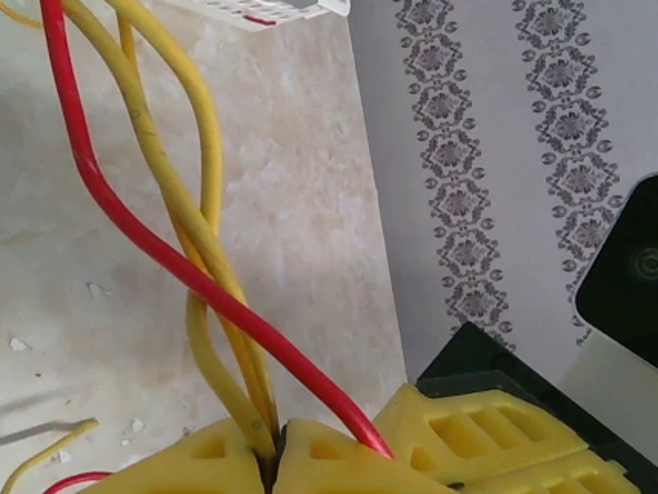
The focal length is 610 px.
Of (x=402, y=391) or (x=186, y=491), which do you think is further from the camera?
(x=402, y=391)

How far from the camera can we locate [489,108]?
28.21 inches

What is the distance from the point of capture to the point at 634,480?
5.04 inches

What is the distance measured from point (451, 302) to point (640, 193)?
0.596m

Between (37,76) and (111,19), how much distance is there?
7.3cm

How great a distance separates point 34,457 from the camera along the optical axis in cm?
24.3

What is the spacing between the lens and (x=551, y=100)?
69.1 centimetres

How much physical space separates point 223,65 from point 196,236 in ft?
1.247

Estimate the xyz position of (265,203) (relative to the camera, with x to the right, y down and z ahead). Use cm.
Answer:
(-4.9, -3.3, 45.7)

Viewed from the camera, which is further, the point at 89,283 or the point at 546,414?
the point at 89,283

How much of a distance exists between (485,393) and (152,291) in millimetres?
231

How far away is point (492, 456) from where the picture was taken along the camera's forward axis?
0.373 ft

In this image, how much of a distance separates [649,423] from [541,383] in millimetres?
25

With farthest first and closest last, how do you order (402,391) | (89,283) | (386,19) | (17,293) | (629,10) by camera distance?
(386,19) → (629,10) → (89,283) → (17,293) → (402,391)

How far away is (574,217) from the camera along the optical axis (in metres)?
0.683

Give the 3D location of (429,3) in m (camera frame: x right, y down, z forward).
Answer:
(0.121, -0.295, 0.742)

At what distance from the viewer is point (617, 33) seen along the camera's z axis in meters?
0.663

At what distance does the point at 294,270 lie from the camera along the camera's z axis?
0.483 metres

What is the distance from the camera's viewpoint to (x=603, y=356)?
16.0cm

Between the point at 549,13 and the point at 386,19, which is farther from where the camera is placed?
the point at 386,19

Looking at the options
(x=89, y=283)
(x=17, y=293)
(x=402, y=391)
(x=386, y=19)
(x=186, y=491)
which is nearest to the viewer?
(x=186, y=491)

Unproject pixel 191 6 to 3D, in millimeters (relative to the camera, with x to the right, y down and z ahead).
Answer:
(-92, -160, 392)

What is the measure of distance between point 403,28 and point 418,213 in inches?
9.04
